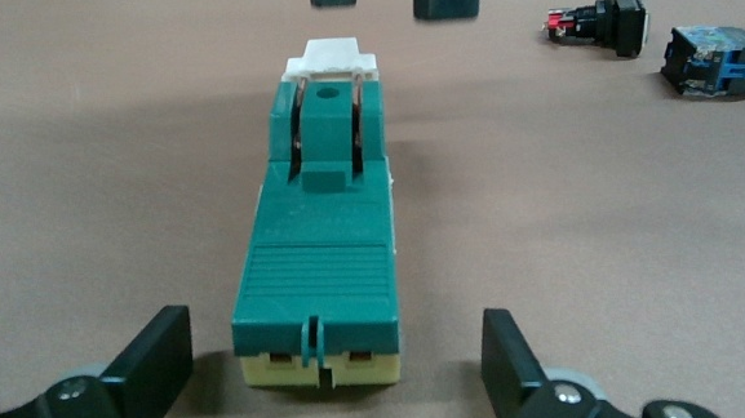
- Estimate the load switch at column 322, row 236's real width, not how big it looks in the image. Tell me briefly.
- The load switch at column 322, row 236 measures 43 mm across.
- Quick one: depth of the load switch at column 322, row 236? Use a full sentence.
- The scene depth at the load switch at column 322, row 236 is 150 mm.
